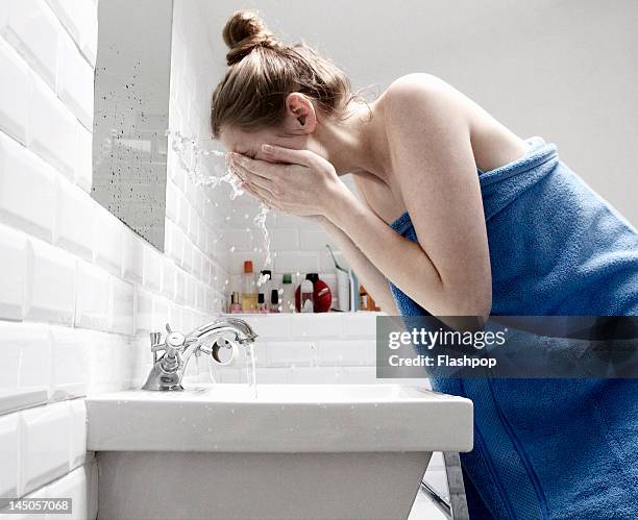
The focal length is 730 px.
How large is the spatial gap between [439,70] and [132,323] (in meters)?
2.03

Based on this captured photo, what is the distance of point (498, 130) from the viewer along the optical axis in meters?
1.04

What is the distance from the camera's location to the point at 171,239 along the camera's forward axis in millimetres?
1668

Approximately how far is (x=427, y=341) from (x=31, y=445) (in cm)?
61

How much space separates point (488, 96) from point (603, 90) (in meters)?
0.44

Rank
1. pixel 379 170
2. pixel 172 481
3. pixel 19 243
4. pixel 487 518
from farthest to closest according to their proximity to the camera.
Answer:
1. pixel 379 170
2. pixel 487 518
3. pixel 172 481
4. pixel 19 243

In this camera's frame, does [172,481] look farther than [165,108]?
No

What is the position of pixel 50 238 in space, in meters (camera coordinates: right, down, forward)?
(-0.28, -0.02, 0.75)

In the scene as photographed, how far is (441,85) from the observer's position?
1.02 m

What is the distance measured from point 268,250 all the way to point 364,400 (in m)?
2.09

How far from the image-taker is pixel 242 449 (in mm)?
804

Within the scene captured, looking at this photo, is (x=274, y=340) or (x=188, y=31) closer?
(x=188, y=31)

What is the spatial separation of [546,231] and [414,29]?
196 centimetres

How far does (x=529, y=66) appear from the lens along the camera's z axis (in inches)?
113

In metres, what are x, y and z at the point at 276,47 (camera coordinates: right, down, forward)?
(-0.07, -0.35, 1.21)

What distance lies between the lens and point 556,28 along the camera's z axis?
2.85 metres

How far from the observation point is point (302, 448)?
81cm

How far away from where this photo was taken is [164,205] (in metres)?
1.55

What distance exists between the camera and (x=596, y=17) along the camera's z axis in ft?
9.36

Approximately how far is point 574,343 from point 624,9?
7.74 ft

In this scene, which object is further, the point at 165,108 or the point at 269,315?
the point at 269,315

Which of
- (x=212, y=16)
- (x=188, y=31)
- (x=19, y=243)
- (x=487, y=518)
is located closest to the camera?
(x=19, y=243)

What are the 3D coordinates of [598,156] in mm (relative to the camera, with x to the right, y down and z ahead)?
(1086, -400, 2814)
